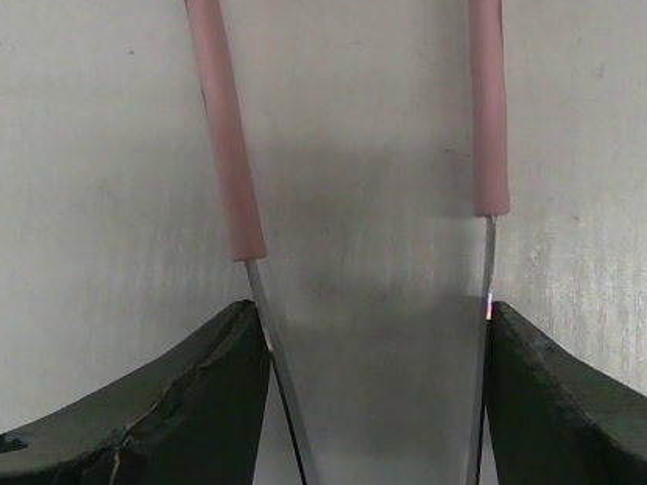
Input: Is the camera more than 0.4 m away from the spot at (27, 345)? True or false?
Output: false
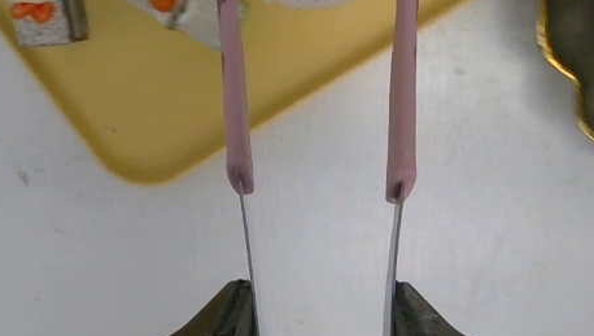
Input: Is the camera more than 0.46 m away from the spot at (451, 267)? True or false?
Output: false
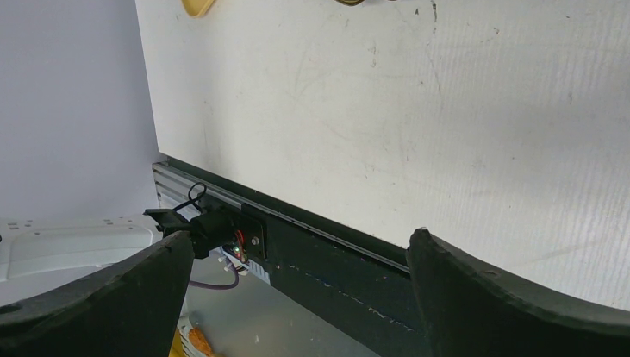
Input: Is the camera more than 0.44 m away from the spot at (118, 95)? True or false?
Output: true
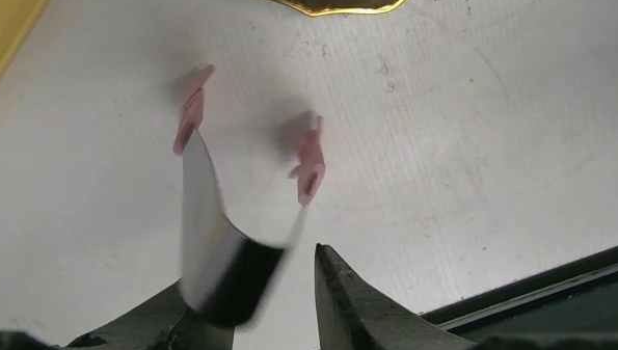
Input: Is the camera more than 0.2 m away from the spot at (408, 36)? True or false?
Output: true
